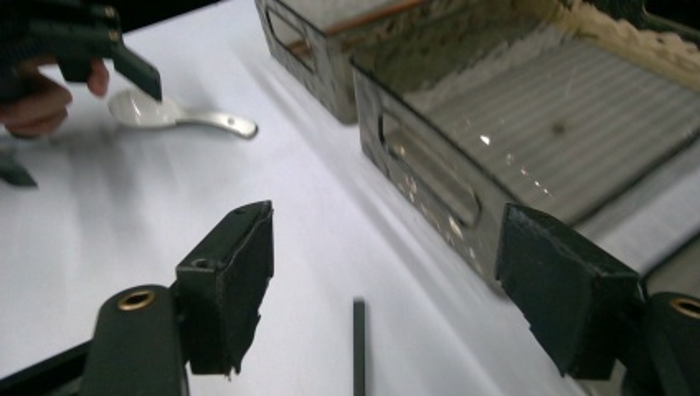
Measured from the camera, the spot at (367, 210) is 0.240 m away.
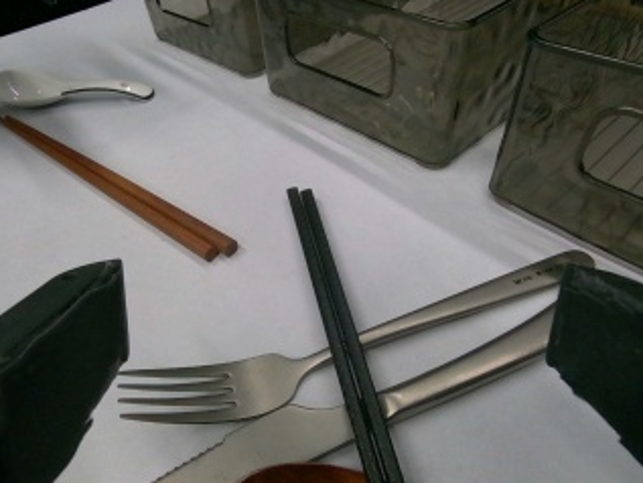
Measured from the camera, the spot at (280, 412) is 0.153 m away.
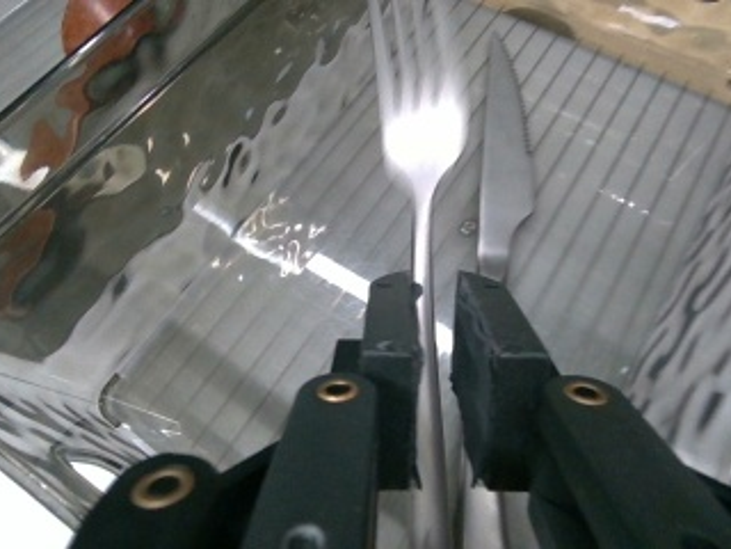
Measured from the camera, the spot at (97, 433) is 0.162 m away.
